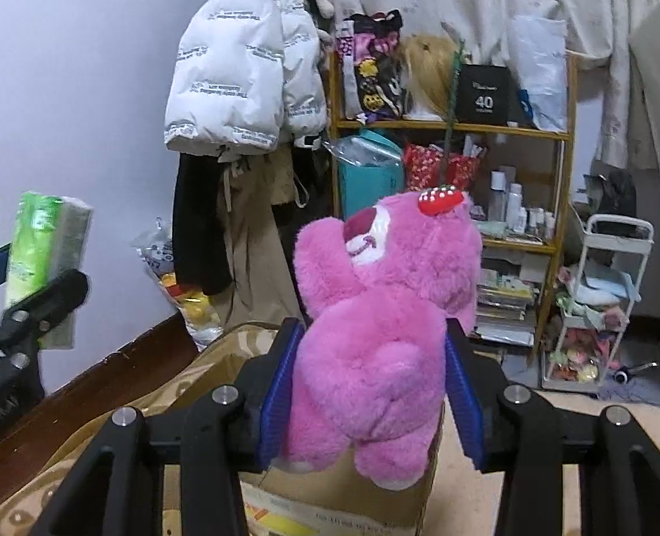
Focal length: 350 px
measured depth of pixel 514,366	103.2 cm
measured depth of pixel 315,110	90.1 cm
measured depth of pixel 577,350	87.7 cm
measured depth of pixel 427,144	95.5 cm
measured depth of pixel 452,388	9.3 cm
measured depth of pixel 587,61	70.2 cm
